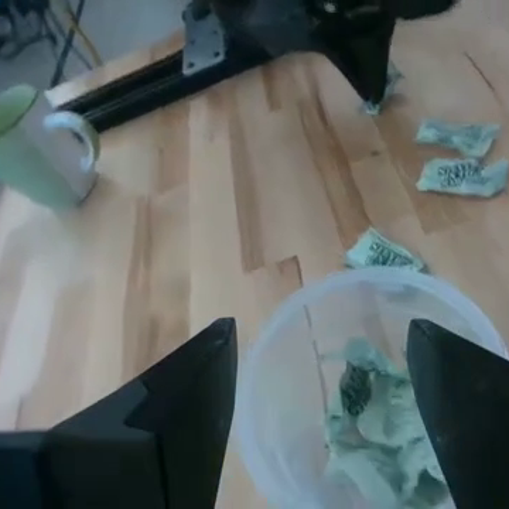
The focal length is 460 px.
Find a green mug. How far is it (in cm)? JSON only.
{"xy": [24, 127], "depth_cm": 39.6}
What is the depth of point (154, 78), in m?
0.546
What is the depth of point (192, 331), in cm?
32.5
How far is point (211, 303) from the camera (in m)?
0.334
